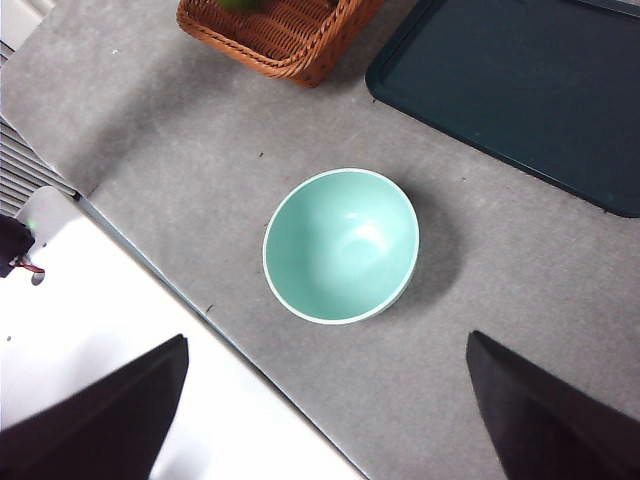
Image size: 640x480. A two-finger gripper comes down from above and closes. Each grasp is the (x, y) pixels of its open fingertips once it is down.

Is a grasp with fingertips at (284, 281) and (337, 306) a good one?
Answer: No

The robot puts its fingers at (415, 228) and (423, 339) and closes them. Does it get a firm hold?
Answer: No

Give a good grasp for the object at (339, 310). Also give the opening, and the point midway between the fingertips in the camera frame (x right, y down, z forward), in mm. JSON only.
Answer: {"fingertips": [[284, 315], [333, 266]], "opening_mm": 55, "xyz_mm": [-15, 42, 356]}

